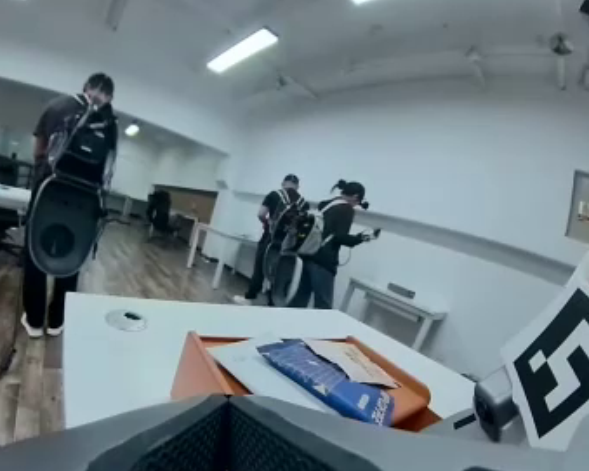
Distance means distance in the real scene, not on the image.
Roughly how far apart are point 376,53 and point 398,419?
11.640 ft

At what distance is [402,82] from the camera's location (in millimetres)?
2950

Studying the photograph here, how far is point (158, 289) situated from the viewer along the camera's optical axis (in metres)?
2.44

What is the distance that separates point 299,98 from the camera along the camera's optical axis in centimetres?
400.1

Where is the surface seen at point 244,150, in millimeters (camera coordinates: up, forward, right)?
(1590, 4753, -881)

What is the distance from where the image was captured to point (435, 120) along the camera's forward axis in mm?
2657

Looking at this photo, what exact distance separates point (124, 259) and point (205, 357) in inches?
137.43

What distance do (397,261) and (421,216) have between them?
1.654ft

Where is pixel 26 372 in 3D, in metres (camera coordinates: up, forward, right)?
(-0.611, 0.689, -1.177)

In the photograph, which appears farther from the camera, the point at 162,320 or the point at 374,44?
the point at 374,44

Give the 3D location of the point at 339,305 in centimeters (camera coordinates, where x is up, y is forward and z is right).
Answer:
(-79.1, 303.4, 53.8)

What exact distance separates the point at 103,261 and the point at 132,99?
255.5cm

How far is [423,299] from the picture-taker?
2.47 meters

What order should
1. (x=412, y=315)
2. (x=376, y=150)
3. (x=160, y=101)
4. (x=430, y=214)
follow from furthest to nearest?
(x=160, y=101), (x=376, y=150), (x=430, y=214), (x=412, y=315)

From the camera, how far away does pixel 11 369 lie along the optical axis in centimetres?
64.7

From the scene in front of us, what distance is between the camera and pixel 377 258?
2.86 m

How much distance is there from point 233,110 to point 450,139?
3.51 m

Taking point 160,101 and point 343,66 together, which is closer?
point 343,66

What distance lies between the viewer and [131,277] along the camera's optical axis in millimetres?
2456

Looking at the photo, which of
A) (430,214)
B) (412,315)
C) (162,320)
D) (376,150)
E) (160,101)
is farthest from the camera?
(160,101)

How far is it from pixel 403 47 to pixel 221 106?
3.02 metres

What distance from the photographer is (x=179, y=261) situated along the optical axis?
3.91m

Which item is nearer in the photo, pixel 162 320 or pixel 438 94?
pixel 162 320
